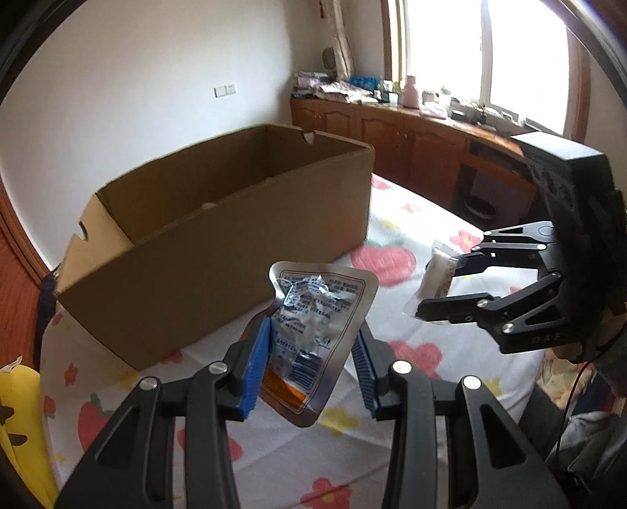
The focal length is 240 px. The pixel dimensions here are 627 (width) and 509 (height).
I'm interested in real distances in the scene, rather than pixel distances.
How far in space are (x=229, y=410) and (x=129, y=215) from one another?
1.172 feet

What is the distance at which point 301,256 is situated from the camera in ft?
0.761

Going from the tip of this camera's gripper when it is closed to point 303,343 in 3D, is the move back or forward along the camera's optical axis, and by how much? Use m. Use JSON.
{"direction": "back", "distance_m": 0.022}

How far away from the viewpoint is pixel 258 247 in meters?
0.191

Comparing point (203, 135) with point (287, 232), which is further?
point (203, 135)

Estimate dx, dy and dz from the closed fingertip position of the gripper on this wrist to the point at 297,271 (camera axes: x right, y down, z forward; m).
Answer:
(-0.008, -0.028, 0.010)

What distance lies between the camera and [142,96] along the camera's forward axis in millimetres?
1071

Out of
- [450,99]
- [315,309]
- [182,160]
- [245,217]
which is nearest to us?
[315,309]

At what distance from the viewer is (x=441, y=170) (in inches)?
45.65

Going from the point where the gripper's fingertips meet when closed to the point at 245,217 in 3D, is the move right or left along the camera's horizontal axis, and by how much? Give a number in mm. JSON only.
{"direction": "left", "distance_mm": 47}

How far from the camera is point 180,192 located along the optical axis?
12.84 inches

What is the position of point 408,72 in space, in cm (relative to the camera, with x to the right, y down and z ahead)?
(76.2, -146.8, 134.4)

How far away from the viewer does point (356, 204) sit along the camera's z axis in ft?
0.793

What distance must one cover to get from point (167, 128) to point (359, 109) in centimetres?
138.8

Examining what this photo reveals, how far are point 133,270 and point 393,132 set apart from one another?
1526 millimetres

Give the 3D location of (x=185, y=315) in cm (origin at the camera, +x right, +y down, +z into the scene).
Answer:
(-10.6, 4.7, 18.0)

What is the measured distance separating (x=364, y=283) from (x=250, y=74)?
6.831ft

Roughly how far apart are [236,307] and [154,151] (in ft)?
5.993

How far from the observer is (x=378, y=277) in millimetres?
256

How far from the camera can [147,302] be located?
14.8 cm

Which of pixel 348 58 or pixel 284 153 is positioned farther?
pixel 348 58

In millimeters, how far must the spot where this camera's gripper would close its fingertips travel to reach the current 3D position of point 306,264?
34

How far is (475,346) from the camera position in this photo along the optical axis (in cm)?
18.1

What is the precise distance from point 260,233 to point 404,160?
1.433 m

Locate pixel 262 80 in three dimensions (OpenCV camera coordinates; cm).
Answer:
(-40.8, -148.2, 155.9)

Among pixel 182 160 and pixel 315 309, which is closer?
pixel 315 309

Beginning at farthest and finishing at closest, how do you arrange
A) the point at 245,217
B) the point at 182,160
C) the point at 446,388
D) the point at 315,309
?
the point at 182,160
the point at 245,217
the point at 315,309
the point at 446,388
